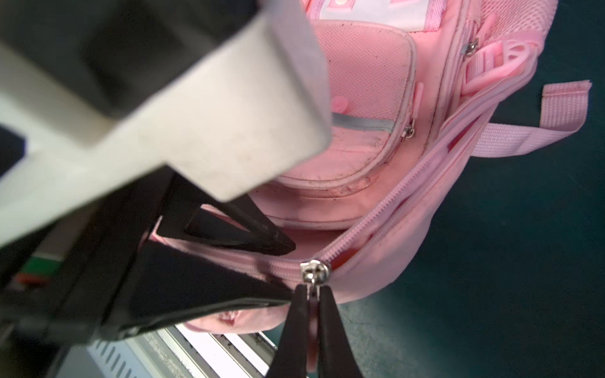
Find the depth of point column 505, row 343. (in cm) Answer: ~17.3 centimetres.
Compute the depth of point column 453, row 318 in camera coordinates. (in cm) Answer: ~18.5 centimetres.
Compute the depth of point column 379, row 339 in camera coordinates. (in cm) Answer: ~19.5 centimetres.
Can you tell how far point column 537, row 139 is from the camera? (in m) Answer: ~0.187 metres.
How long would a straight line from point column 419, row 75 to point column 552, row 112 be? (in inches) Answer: ~5.2 inches.
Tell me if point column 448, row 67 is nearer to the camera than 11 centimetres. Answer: Nope.
